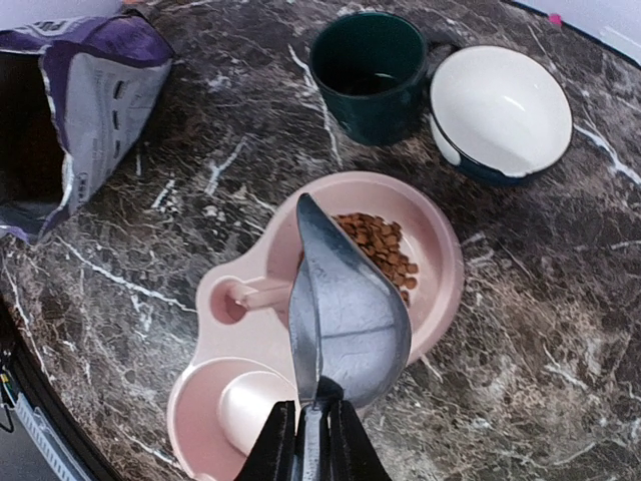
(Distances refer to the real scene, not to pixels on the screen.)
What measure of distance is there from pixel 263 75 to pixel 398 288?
26.3cm

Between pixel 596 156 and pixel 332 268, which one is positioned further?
pixel 596 156

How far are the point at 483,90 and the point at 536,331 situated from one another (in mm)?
199

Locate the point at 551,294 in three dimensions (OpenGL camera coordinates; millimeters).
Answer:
(193, -42, -227)

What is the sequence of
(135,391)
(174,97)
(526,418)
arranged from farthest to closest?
(174,97)
(135,391)
(526,418)

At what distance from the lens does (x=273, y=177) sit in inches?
12.37

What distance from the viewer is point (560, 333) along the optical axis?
0.219 m

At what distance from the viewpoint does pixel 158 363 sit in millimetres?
310

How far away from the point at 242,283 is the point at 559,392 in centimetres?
26.9

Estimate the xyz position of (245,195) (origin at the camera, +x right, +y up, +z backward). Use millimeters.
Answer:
(-62, 43, -319)

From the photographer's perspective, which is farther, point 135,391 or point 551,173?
point 135,391

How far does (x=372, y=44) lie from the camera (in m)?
0.251

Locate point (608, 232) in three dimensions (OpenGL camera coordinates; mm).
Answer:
(256, 7, -219)

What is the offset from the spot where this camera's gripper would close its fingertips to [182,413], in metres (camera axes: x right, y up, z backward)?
(-0.106, -0.089, -0.152)

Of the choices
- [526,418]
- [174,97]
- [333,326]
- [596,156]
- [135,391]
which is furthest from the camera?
[174,97]

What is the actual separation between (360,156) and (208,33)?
0.288 meters

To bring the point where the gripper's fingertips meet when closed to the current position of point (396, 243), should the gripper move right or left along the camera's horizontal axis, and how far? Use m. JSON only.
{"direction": "right", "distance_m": 0.065}

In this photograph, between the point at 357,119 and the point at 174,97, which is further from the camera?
the point at 174,97

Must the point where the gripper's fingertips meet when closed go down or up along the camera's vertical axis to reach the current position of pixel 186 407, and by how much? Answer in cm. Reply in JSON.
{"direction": "down", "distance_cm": 8.5}

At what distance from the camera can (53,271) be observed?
38.7 cm

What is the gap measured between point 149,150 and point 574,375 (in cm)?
48.8

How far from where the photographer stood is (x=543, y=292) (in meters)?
0.230

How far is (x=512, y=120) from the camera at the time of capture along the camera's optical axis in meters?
0.238

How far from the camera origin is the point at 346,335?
89 millimetres

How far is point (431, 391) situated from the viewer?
0.240m

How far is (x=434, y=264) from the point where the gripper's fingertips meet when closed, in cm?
17.3

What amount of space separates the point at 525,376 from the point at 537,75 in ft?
0.773
